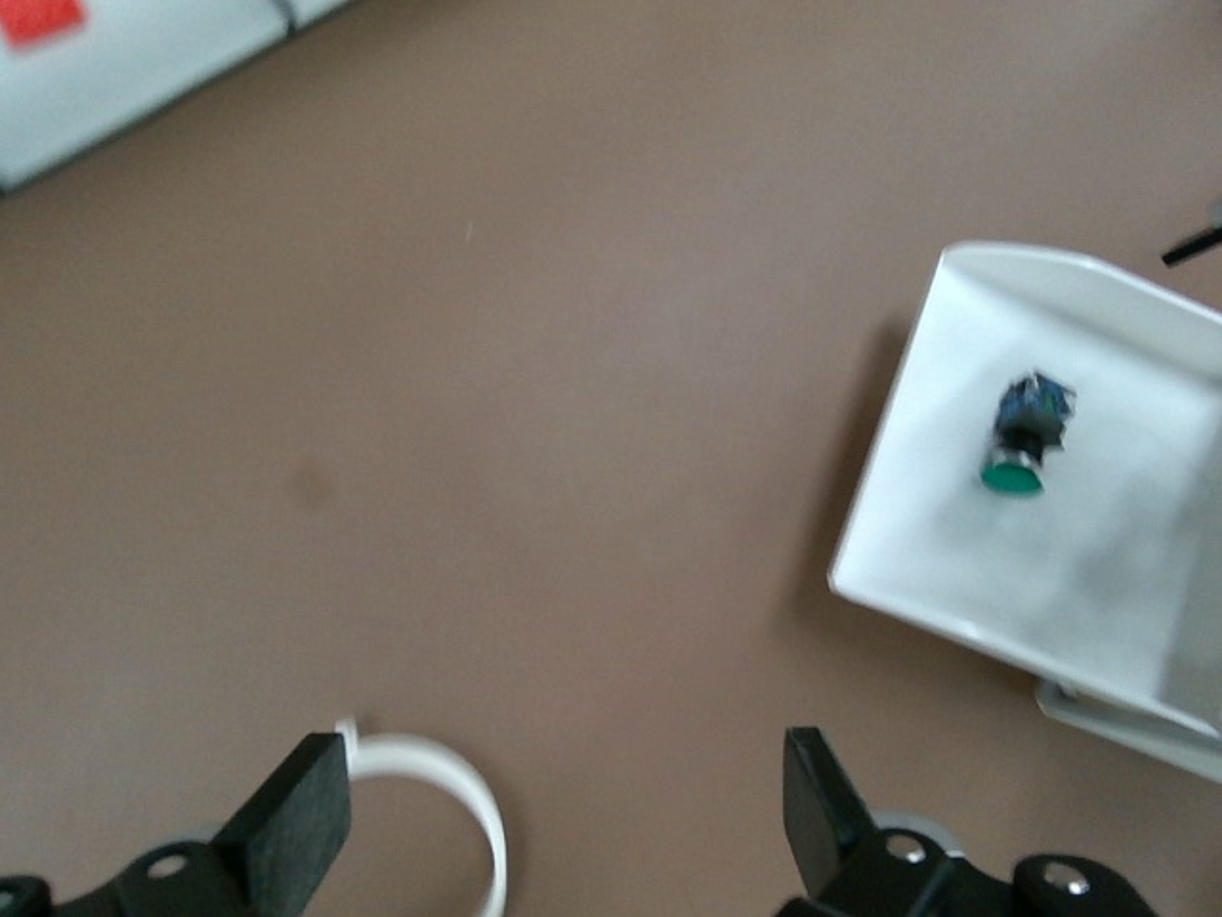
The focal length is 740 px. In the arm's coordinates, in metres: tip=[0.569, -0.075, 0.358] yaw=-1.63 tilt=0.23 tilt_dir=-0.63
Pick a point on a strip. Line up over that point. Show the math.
Strip: at (449, 768)
Spot straight below the gripper: (539, 611)
Error right in the picture ≈ -0.061 m
Error up in the picture ≈ -0.103 m
Picture right, in the arm's axes = (cos(yaw), sin(yaw)) = (cos(-1.63), sin(-1.63)) = (-0.059, -0.998)
Picture up, in the arm's axes = (-sin(yaw), cos(yaw)) = (0.998, -0.059)
Move = error right * picture right + error up * picture up = -0.061 * (-0.059, -0.998) + (-0.103) * (0.998, -0.059) = (-0.099, 0.067) m
New position = tip + move = (0.569, -0.075) + (-0.099, 0.067) = (0.470, -0.008) m
Length of the move = sqrt((-0.099)^2 + 0.067^2) = 0.120 m
Already lined up (within 0.02 m)? 0.120 >= 0.02, so no
